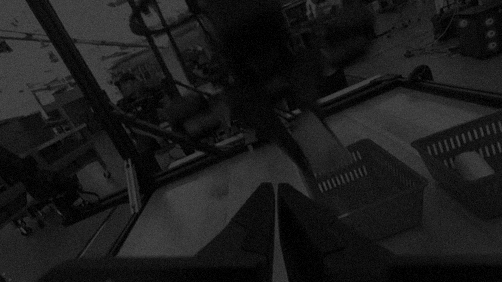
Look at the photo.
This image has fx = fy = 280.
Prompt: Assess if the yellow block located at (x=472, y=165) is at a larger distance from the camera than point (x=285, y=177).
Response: No

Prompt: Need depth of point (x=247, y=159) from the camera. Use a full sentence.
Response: Measured from the camera, point (x=247, y=159) is 0.722 meters away.

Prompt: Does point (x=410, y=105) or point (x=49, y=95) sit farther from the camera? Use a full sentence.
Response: Between point (x=410, y=105) and point (x=49, y=95), the object deeper in the scene is point (x=49, y=95).

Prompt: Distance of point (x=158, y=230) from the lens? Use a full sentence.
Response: Along the camera's viewing axis, point (x=158, y=230) is 0.563 meters out.

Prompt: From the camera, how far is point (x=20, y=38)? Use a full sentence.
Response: From the viewpoint of this photo, point (x=20, y=38) is 3.621 meters away.

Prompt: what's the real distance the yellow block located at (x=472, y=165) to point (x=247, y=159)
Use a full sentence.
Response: As the crow flies, the yellow block located at (x=472, y=165) to point (x=247, y=159) is 0.481 meters.

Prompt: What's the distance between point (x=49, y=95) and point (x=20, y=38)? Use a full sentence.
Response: The distance of point (x=49, y=95) from point (x=20, y=38) is about 0.747 meters.

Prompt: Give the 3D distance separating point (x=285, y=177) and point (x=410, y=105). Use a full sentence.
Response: The straight-line distance between point (x=285, y=177) and point (x=410, y=105) is 0.331 meters.

